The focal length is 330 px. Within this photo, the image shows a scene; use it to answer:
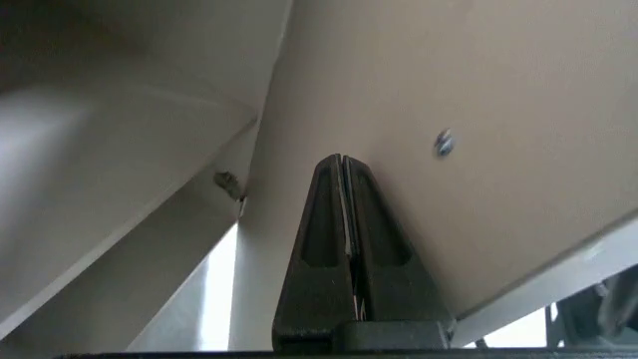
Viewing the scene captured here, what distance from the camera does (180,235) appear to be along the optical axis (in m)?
0.597

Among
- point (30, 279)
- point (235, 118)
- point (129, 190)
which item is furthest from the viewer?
point (235, 118)

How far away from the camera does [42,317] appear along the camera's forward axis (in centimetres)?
45.1

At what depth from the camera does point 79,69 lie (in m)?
0.418

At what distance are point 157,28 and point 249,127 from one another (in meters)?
0.188

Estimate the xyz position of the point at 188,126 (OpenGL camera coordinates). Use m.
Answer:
(-0.165, 0.074, -0.412)

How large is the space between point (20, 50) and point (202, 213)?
1.177 feet

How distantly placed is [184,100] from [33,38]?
0.218 m

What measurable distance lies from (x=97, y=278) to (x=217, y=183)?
23.8 cm

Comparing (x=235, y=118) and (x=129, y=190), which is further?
(x=235, y=118)

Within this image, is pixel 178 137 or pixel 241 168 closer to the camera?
pixel 178 137

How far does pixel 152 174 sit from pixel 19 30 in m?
0.316

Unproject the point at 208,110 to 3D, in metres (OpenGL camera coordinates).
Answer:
(-0.151, 0.102, -0.446)

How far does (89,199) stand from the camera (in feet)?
0.986

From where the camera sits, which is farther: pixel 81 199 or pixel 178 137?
pixel 178 137

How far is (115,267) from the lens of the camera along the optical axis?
52.2 centimetres

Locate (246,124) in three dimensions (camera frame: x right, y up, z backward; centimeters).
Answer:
(-10.2, 8.5, -46.0)

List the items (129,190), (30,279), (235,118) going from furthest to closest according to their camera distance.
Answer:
1. (235,118)
2. (129,190)
3. (30,279)

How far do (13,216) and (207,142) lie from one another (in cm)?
19.7

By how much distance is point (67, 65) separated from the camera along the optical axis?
0.415 metres

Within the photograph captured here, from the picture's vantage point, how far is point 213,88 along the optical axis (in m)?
0.477

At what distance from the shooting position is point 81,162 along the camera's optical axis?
0.326 m

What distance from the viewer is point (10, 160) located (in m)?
0.306
